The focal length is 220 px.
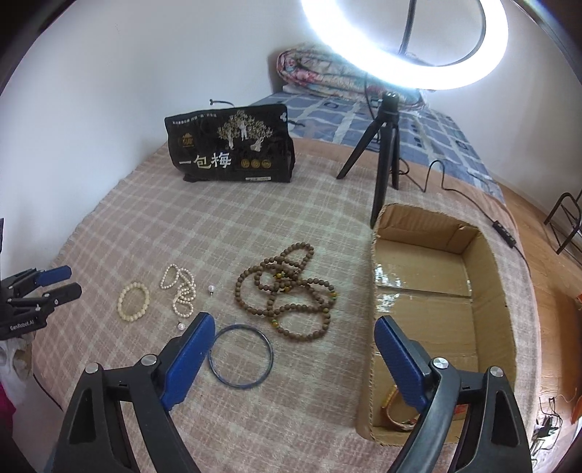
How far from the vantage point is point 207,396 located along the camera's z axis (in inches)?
7.22

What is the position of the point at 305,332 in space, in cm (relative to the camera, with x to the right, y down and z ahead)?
(1.3, 8.4, 22.8)

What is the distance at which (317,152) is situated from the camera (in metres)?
0.46

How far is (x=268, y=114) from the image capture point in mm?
296

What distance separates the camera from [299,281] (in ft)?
0.83

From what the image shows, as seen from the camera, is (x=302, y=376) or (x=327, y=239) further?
(x=327, y=239)

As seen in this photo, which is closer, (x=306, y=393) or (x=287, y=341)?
(x=306, y=393)

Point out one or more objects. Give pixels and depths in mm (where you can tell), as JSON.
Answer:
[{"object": "cardboard box", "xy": [422, 316], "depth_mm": 226}, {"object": "tripod", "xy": [385, 145], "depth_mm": 270}, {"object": "watch", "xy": [396, 413], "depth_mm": 161}, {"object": "brown beads", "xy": [287, 291], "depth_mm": 258}, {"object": "bangle", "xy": [270, 355]}]

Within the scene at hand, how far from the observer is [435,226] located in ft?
0.86

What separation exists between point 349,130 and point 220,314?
631mm

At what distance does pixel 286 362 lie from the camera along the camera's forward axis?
208 millimetres

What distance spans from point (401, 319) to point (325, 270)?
0.11 metres

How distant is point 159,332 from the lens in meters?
0.22

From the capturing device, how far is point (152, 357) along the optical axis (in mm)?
67

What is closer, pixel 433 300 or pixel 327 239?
pixel 433 300

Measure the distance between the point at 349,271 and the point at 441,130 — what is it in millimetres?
953

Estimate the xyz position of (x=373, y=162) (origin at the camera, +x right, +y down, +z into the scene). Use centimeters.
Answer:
(17.7, -20.0, 44.3)

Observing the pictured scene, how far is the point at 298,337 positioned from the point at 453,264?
9.61 inches
